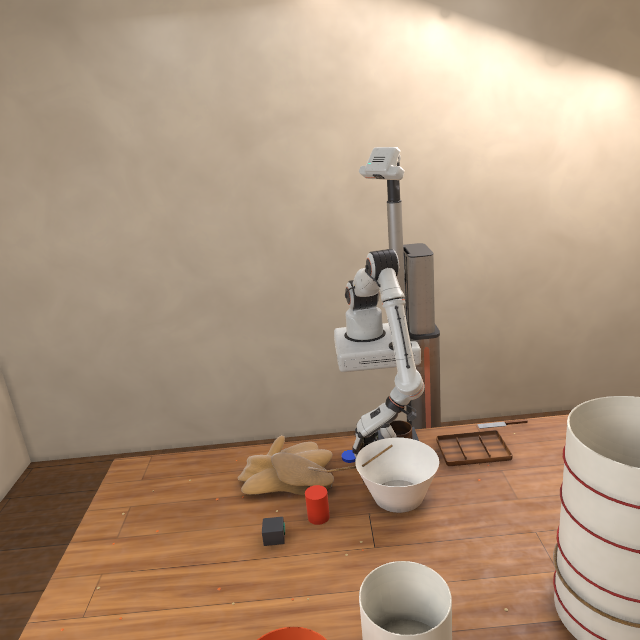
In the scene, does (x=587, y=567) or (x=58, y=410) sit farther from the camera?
(x=58, y=410)

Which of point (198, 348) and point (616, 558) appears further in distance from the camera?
point (198, 348)

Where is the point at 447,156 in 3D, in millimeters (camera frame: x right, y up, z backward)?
(661, 848, -2904)

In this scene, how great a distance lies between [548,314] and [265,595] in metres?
2.439

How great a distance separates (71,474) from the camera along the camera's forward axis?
3.294 metres

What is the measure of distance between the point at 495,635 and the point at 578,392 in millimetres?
2480

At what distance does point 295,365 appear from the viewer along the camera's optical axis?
3291 mm

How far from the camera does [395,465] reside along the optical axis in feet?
5.902

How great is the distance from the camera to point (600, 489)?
3.504 feet

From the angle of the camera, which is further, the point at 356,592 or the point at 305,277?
the point at 305,277

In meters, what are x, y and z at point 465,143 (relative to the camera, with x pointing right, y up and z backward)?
(0.750, 0.909, -2.884)

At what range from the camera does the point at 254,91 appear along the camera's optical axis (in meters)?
2.763

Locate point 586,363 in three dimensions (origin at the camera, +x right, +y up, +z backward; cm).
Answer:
(159.6, -26.1, -335.3)

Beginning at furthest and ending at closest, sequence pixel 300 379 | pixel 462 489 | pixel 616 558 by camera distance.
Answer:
pixel 300 379
pixel 462 489
pixel 616 558

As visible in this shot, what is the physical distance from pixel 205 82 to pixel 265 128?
0.357 meters

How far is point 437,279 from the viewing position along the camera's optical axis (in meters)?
3.136

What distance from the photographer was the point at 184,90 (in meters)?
2.750

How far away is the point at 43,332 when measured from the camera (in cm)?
316.4

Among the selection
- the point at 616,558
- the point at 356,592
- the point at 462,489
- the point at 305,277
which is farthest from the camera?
the point at 305,277

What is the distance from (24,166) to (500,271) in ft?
8.466

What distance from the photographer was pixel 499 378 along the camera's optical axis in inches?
132.60

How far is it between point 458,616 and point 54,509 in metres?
2.452

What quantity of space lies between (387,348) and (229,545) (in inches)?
36.71
